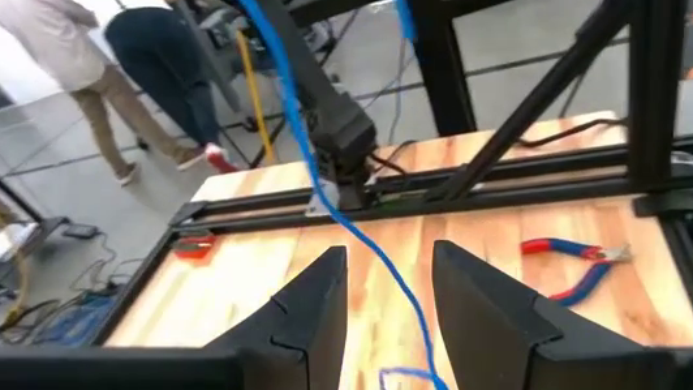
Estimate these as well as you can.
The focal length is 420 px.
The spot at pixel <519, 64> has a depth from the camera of 2.25 m.
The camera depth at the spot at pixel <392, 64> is 2.86 m.
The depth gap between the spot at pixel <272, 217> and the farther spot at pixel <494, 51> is 1.78 m.
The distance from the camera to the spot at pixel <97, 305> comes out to 2.06 m.
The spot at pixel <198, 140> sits 2.60 m from the camera.
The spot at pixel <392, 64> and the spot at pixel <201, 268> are 2.46 m apart.
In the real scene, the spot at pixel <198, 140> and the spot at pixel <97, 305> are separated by 1.07 m, point to point.
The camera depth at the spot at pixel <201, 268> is 0.68 m.
